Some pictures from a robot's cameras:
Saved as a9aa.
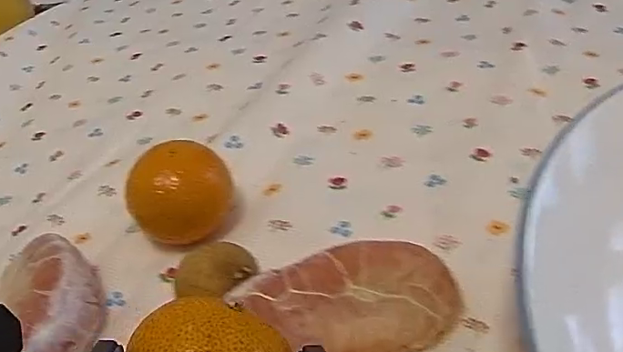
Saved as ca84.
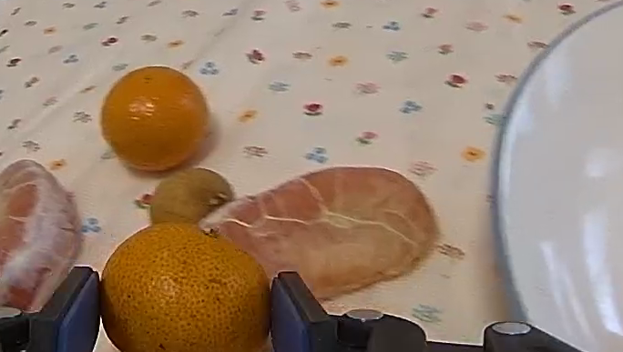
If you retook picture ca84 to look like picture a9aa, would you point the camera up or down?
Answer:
up
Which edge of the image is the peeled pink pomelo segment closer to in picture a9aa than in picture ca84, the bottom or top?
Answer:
bottom
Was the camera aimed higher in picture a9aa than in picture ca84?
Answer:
yes
